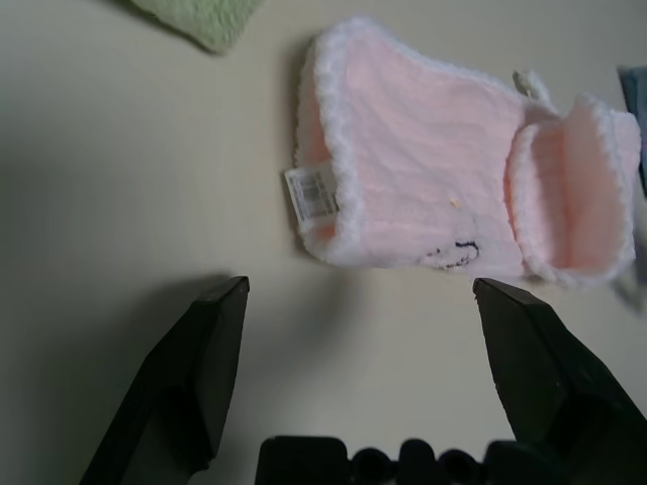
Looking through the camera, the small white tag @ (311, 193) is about 6 inches away.
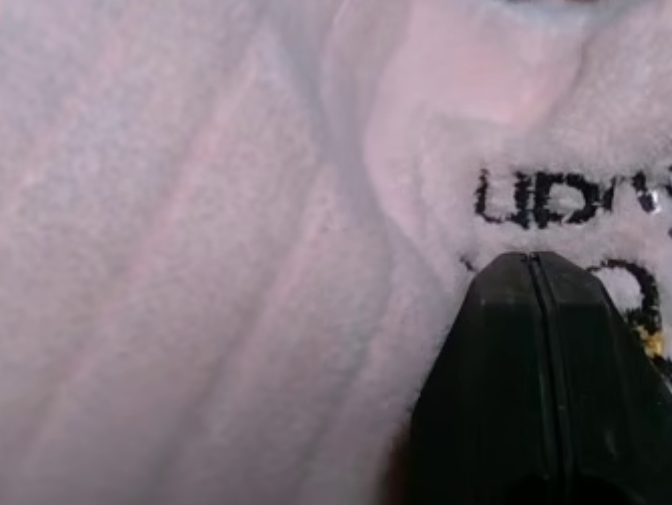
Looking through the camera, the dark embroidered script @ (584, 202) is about 7 inches away.
